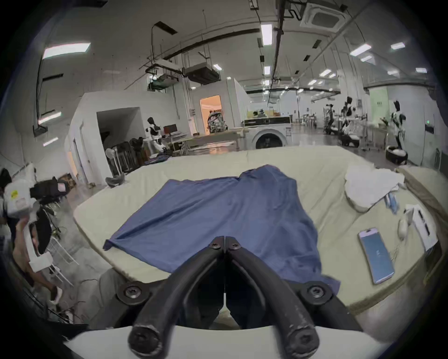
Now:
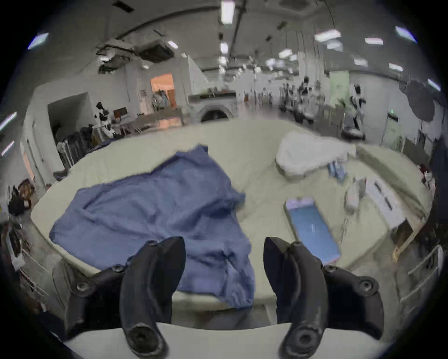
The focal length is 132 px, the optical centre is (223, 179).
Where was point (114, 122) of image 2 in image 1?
[164, 137]
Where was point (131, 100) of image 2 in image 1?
[181, 118]
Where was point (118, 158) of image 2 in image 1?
[183, 176]
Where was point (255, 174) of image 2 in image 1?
[332, 206]
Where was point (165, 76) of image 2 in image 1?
[213, 97]
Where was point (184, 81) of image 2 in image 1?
[231, 103]
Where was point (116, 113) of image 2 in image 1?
[166, 130]
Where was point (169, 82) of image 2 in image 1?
[217, 104]
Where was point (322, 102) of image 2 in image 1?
[366, 122]
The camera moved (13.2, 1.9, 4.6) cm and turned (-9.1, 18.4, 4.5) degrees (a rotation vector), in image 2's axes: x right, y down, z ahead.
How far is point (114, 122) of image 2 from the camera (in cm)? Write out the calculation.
Same point in image 1: (164, 137)
Lens distortion: too large to triangulate
Estimated depth ≈ 380.4 cm
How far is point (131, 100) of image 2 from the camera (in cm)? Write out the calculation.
Same point in image 1: (181, 118)
Lens distortion: too large to triangulate
Estimated depth ≈ 443.8 cm
